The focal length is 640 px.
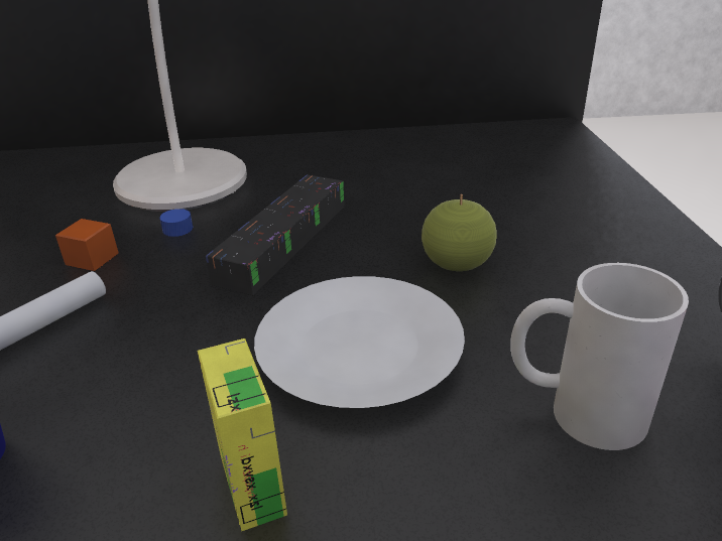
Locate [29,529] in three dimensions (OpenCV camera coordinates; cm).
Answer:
(-20.5, 16.0, 39.2)

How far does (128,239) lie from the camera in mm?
699

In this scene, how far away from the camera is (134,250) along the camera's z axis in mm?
678

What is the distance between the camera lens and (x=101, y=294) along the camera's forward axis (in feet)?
1.956

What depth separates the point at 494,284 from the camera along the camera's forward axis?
0.603m

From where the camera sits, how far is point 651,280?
41.9cm

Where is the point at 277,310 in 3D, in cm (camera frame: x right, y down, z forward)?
(-7.2, 3.5, 55.3)

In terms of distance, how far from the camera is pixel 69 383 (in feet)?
1.654

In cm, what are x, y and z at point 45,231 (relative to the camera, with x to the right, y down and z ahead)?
(-35.4, -4.4, 72.0)

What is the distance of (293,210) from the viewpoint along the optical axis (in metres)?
0.671

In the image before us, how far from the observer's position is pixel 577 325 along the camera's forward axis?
15.97 inches

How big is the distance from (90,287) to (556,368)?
416mm

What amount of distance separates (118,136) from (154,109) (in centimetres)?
7.0

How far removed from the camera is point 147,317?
575mm

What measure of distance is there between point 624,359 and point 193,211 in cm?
52.7

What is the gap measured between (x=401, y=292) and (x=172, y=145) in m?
0.382

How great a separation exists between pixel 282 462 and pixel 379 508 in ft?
0.247
